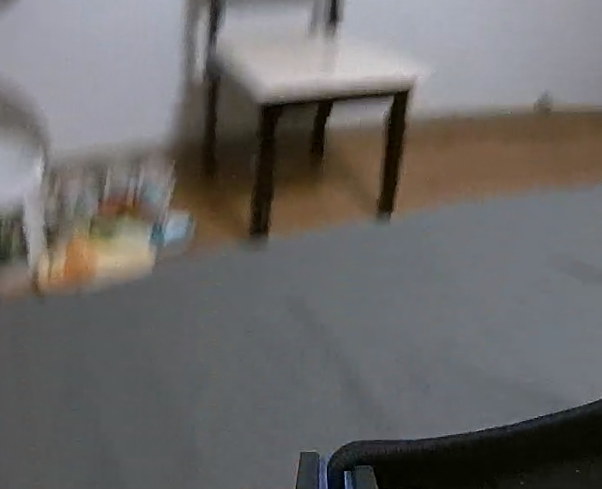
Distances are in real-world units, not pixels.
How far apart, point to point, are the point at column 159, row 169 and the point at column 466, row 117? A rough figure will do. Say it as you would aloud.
four feet
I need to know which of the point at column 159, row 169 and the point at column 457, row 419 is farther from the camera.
the point at column 159, row 169
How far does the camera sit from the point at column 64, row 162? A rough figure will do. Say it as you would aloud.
five feet
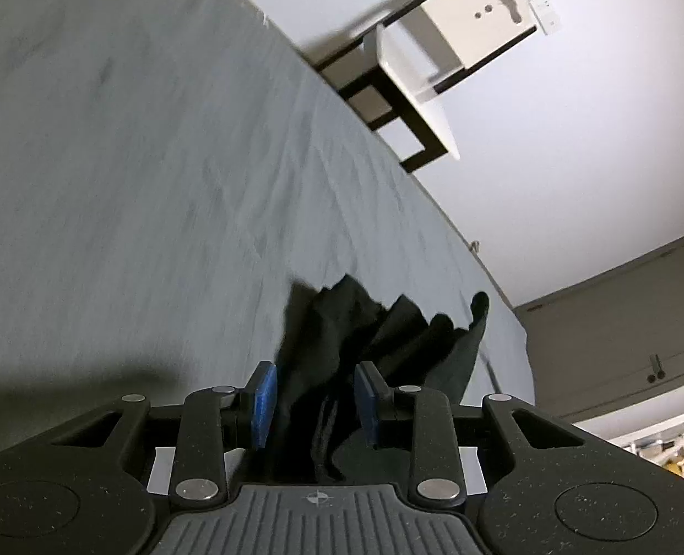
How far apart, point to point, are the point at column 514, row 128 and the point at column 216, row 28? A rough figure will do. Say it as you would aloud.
five feet
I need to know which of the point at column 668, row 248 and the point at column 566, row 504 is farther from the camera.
the point at column 668, row 248
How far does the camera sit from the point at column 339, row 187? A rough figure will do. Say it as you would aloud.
one foot
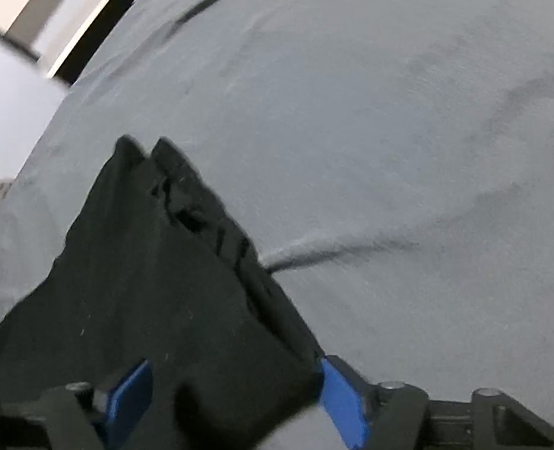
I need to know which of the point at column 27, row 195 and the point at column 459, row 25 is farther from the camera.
the point at column 27, row 195
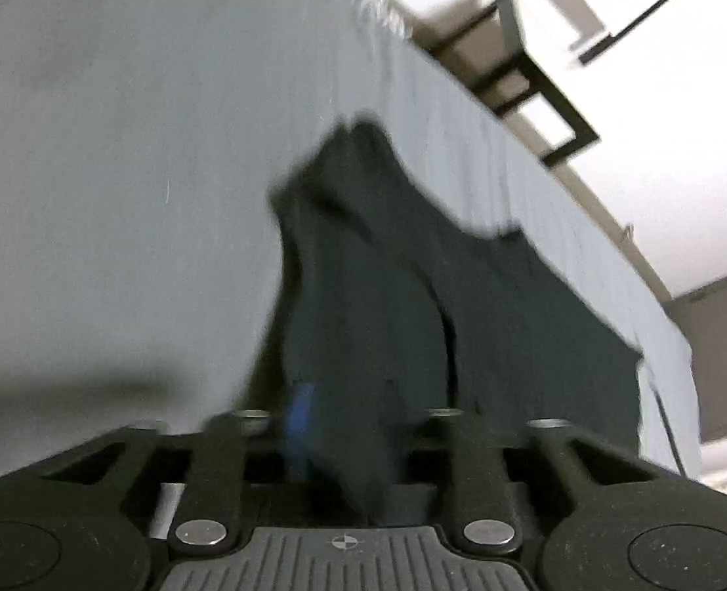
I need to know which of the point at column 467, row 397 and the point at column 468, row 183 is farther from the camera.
the point at column 468, row 183
